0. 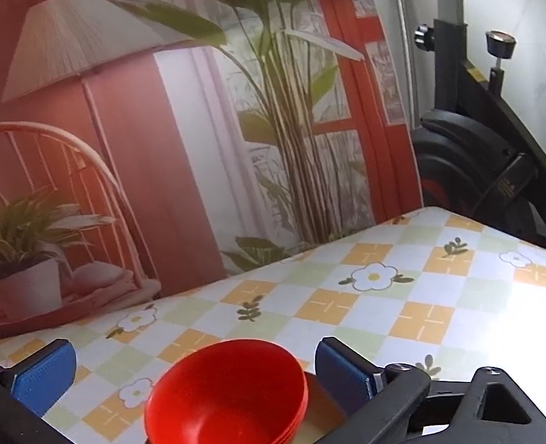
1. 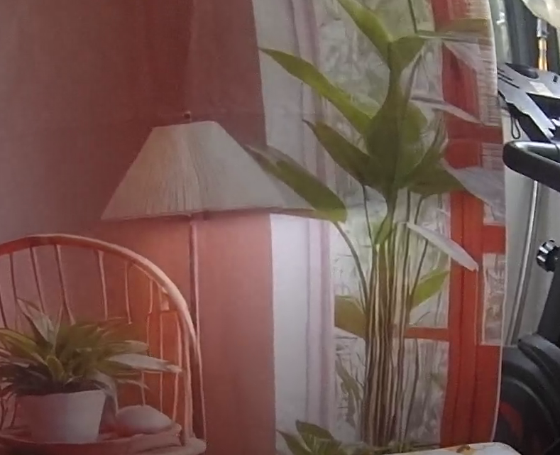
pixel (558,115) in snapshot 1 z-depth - 80.3 centimetres
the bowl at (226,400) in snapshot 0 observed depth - 31.5 centimetres
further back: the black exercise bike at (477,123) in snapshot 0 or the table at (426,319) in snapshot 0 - the black exercise bike
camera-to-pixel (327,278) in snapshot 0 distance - 50.8 centimetres
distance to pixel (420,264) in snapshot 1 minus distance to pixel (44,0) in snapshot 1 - 18.0 centimetres
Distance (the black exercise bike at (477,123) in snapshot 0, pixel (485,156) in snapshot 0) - 6.0 centimetres
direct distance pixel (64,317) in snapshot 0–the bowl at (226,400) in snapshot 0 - 44.2 centimetres
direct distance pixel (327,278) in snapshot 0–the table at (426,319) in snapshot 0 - 14.7 centimetres
